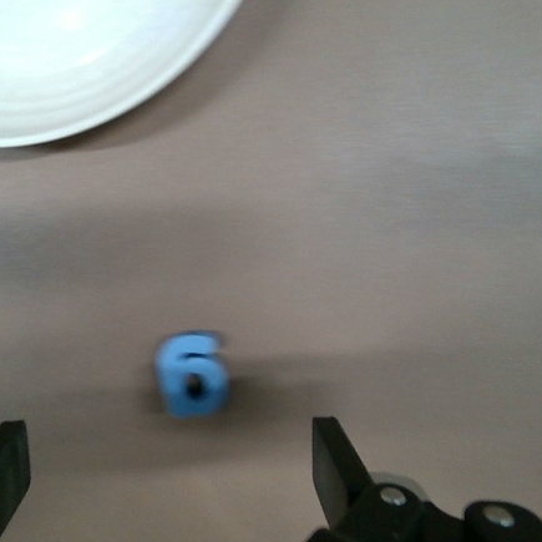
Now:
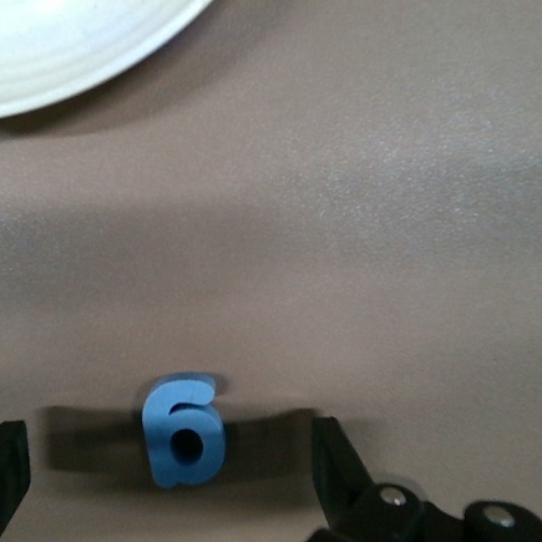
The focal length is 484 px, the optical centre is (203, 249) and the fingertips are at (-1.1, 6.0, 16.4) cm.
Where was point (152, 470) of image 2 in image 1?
[165, 404]
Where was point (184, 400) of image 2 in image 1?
[192, 350]
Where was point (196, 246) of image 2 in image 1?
[199, 234]
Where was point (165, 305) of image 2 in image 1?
[173, 281]
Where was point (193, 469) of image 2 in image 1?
[203, 404]
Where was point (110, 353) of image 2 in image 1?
[130, 316]
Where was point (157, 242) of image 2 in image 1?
[167, 231]
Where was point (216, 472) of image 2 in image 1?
[223, 407]
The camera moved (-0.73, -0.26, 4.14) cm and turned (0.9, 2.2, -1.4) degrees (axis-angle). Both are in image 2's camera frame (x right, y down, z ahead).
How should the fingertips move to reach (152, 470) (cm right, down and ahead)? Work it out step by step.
Same point in image 1: (165, 404)
Lens distortion: small
Without the rotation = (165, 404) rotated by (-0.9, -2.2, 1.4) degrees = (142, 412)
Shift in y = 412 - 470 = -58 px
Pixels from centre = 412 - 249 = 163 px
Depth = (focal length * move down - pixels from centre * move ahead) / shift = (484 * (-0.26) - 163 * 4.14) / (-58) = (-125.84 - 674.82) / (-58) = -800.66 / (-58) = 13.8 cm
Right of the camera = (x - centre x) * depth / focal length = (152 - 203) * 13.8 / 484 = -1.5 cm
Down from the camera = (y - centre y) * depth / focal length = (470 - 249) * 13.8 / 484 = 6.3 cm
From the fingertips = (right, down, depth) - fingertips = (-1.5, 6.3, 13.8) - (-1.1, 6.0, 16.4) = (-0.4, 0.3, -2.6) cm
Between the fingers? maybe
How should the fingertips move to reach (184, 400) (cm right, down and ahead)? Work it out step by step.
Same point in image 1: (192, 350)
Lens distortion: small
Without the rotation = (192, 350) rotated by (-0.9, -2.2, 1.4) degrees = (171, 358)
Shift in y = 358 - 400 = -42 px
Pixels from centre = 358 - 249 = 109 px
Depth = (focal length * move down - pixels from centre * move ahead) / shift = (484 * (-0.26) - 109 * 4.14) / (-42) = (-125.84 - 451.26) / (-42) = -577.1 / (-42) = 13.7 cm
Right of the camera = (x - centre x) * depth / focal length = (184 - 203) * 13.7 / 484 = -0.5 cm
Down from the camera = (y - centre y) * depth / focal length = (400 - 249) * 13.7 / 484 = 4.3 cm
From the fingertips = (right, down, depth) - fingertips = (-0.5, 4.3, 13.7) - (-1.1, 6.0, 16.4) = (0.6, -1.7, -2.7) cm
Between the fingers? no
